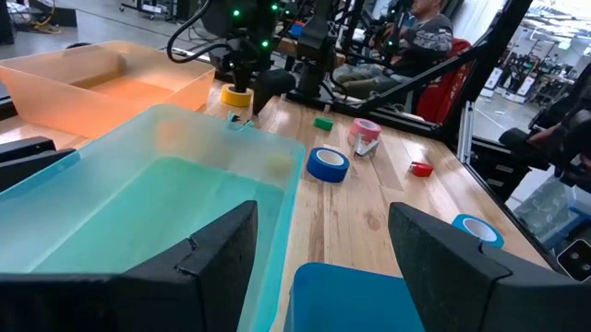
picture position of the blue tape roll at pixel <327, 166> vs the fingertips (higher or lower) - higher
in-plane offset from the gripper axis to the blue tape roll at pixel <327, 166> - right: 0.030 m, down: 0.082 m
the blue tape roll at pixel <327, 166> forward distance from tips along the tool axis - 0.292 m
